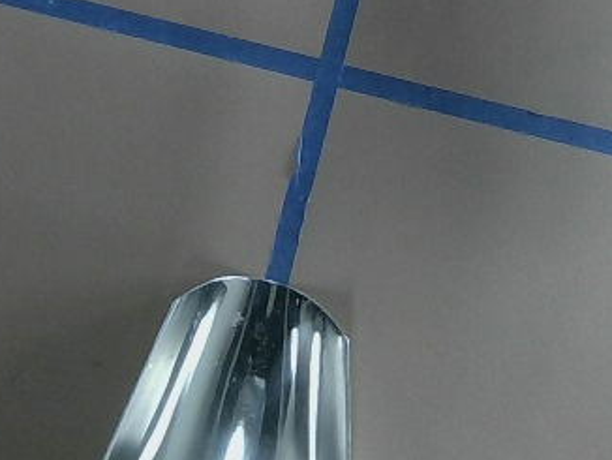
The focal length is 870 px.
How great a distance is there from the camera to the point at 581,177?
35.9 cm

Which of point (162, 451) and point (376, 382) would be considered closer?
point (162, 451)

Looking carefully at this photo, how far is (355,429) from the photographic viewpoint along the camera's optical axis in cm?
35.9

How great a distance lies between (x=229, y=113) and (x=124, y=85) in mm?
44

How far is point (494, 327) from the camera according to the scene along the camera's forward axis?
1.180 feet

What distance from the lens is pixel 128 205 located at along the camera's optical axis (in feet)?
1.156

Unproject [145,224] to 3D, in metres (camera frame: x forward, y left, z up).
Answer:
(0.353, 0.065, 0.002)

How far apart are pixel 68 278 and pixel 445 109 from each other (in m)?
0.168

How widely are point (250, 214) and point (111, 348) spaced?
0.077 m

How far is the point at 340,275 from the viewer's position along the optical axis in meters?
0.357

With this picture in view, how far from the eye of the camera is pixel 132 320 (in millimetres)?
354

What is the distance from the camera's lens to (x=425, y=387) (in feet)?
1.179

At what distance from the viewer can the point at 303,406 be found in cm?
33.8

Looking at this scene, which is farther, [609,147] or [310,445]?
[609,147]

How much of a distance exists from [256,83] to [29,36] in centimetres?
9.5

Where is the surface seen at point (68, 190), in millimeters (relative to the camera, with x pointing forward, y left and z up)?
(351, 96, 16)

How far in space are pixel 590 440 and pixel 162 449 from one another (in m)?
0.172

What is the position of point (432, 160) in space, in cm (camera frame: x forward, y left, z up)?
(35.7, -5.2, 2.9)

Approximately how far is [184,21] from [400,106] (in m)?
0.096

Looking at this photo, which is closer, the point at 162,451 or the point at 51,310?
the point at 162,451

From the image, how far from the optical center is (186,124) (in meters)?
0.352
